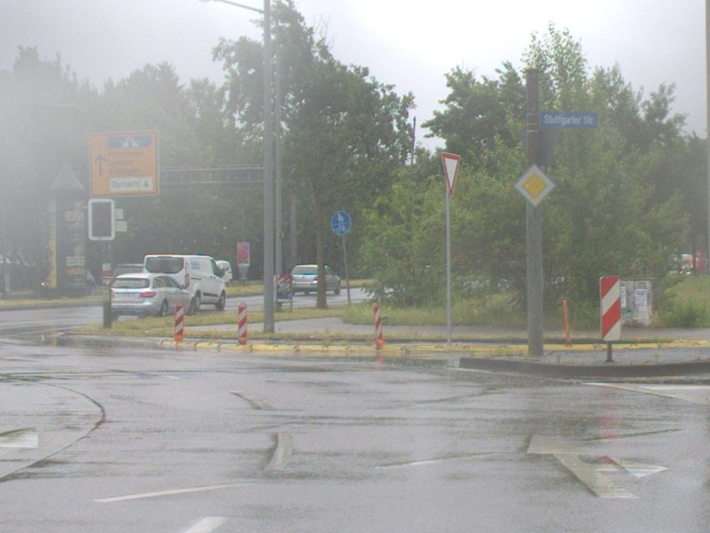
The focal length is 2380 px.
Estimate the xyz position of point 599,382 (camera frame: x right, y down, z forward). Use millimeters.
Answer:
(2887, 1356, 28075)

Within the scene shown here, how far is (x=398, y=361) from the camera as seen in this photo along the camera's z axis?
1478 inches

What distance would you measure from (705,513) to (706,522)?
97 mm

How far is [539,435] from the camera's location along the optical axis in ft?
101

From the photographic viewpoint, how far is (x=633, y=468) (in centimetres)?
2830

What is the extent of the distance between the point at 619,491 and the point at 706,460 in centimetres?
109

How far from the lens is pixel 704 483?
27.9m

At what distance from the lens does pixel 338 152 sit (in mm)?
77994

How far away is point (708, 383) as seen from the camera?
27887mm

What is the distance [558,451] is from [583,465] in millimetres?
356

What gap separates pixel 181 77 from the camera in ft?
183

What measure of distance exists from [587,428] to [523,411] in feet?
2.66

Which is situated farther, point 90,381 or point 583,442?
point 90,381

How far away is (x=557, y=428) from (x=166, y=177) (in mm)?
28687

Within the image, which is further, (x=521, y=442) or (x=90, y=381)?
(x=90, y=381)

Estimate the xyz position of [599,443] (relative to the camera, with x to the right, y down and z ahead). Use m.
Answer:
(2.89, 2.08, 28.14)

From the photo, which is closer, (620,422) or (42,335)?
(620,422)

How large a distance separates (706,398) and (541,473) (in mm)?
3322

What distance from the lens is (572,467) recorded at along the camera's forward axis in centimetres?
2825

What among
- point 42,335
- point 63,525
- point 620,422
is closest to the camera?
point 63,525

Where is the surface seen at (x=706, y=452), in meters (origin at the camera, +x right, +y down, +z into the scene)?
(4.14, 2.18, 28.03)

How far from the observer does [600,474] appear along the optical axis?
2822cm

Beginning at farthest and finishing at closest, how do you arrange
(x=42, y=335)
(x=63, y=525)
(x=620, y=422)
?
1. (x=42, y=335)
2. (x=620, y=422)
3. (x=63, y=525)
